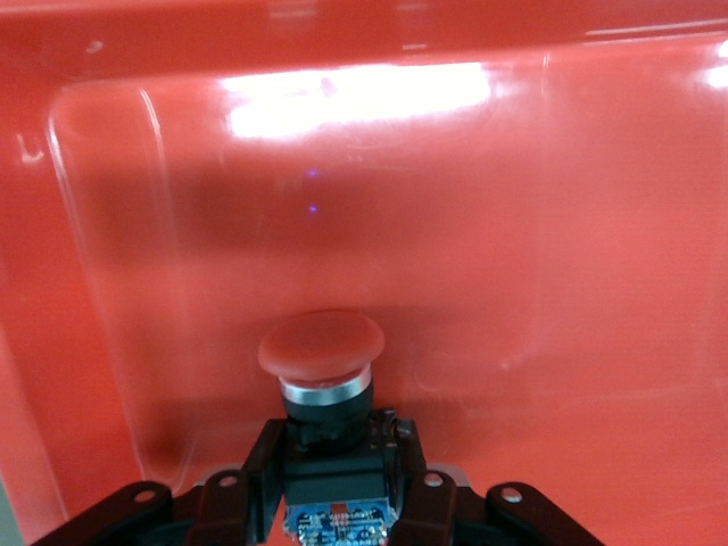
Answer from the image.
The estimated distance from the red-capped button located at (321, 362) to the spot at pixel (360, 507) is 4.9 cm.
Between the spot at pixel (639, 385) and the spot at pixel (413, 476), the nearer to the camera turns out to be the spot at pixel (413, 476).
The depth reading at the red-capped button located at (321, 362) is 12.7 cm.
